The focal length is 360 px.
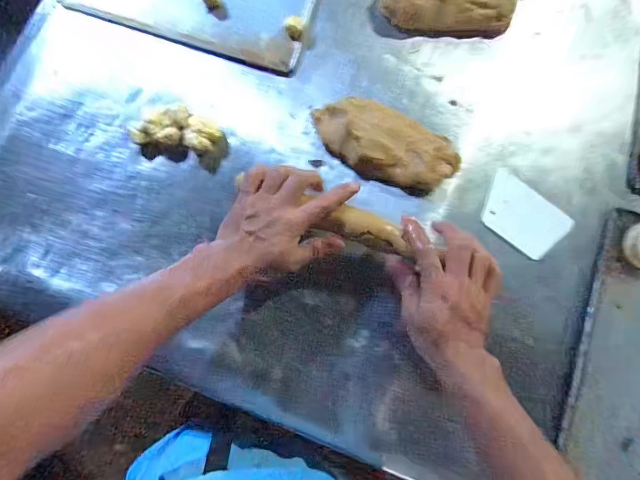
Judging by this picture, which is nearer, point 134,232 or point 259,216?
point 259,216

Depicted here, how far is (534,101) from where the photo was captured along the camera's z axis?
499 mm

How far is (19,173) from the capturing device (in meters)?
0.461

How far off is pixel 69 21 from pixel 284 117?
1.052 ft

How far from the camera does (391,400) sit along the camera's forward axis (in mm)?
400

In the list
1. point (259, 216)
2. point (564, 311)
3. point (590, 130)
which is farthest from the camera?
point (590, 130)

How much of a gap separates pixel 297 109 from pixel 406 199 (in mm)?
198

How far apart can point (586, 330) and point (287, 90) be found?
49.9cm

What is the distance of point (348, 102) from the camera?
0.473 m

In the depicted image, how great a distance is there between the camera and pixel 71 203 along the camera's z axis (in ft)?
1.534

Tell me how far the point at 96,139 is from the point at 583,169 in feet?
2.175

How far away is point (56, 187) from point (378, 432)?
497mm

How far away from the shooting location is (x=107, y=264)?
0.453 metres

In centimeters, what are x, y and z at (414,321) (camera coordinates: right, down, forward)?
(10.5, 9.1, 40.2)

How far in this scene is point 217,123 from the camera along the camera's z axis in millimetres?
492

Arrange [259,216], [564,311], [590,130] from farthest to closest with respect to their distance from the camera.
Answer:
[590,130], [564,311], [259,216]

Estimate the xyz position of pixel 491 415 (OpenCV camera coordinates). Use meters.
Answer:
(0.160, 0.164, 0.338)

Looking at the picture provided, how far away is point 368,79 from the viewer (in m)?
0.507

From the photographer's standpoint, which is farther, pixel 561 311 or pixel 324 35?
pixel 324 35

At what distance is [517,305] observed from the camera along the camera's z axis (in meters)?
0.468

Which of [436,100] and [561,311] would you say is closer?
[561,311]

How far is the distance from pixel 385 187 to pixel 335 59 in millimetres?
203

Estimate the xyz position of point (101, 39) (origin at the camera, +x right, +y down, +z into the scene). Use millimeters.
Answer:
(-301, -276, 499)
